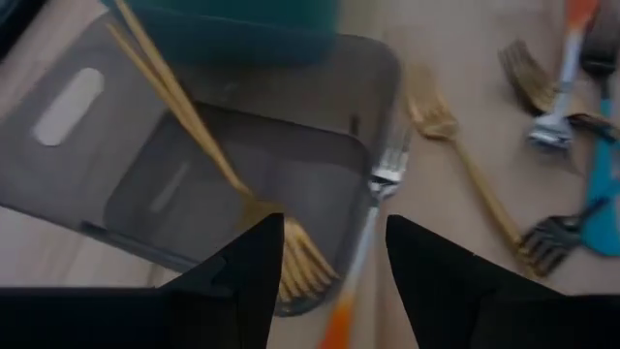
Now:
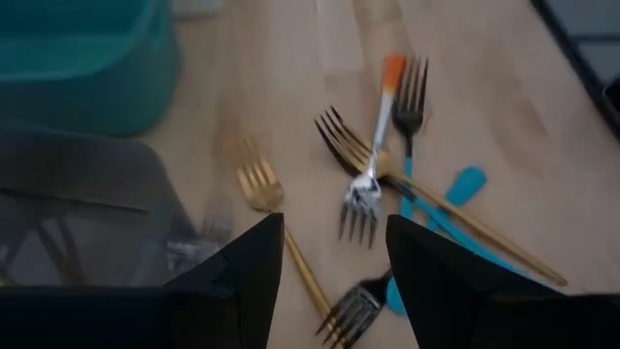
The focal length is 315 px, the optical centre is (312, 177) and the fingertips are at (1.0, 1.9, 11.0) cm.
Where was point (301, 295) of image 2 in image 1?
[482, 221]
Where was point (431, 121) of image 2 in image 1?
out of view
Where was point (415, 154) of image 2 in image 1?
[612, 96]
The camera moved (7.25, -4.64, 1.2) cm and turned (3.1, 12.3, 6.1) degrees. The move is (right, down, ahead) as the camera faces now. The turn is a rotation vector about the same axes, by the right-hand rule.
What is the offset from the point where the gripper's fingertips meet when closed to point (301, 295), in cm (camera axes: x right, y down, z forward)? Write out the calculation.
Same point in image 1: (482, 221)
Lens distortion: small
With the camera's turn undone = (482, 221) rotated by (-3.1, -12.3, -6.1) degrees = (408, 220)
Shift in x = 408 - 301 = 107 px
Pixels from centre = 408 - 312 = 96 px
Depth = (focal length * move right - pixels from centre * move ahead) / shift = (315 * 7.25 - 96 * 1.2) / 107 = (2283.75 - 115.2) / 107 = 2168.55 / 107 = 20.3 cm
Right of the camera = (x - centre x) * depth / focal length = (301 - 312) * 20.3 / 315 = -0.7 cm
Down from the camera = (y - centre y) * depth / focal length = (295 - 177) * 20.3 / 315 = 7.6 cm
From the fingertips = (right, down, depth) - fingertips = (-0.7, 7.6, 20.3) - (1.0, 1.9, 11.0) = (-1.7, 5.7, 9.3) cm
Between the fingers? no
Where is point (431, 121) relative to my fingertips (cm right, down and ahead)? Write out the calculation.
Same point in image 1: out of view, so can't triangulate
Estimated depth: about 27.2 cm
Right of the camera = (x - centre x) * depth / focal length = (431 - 312) * 27.2 / 315 = 10.3 cm
Down from the camera = (y - centre y) * depth / focal length = (121 - 177) * 27.2 / 315 = -4.8 cm
From the fingertips = (right, down, depth) - fingertips = (10.3, -4.8, 27.2) - (1.0, 1.9, 11.0) = (9.3, -6.7, 16.2) cm
Between the fingers? no
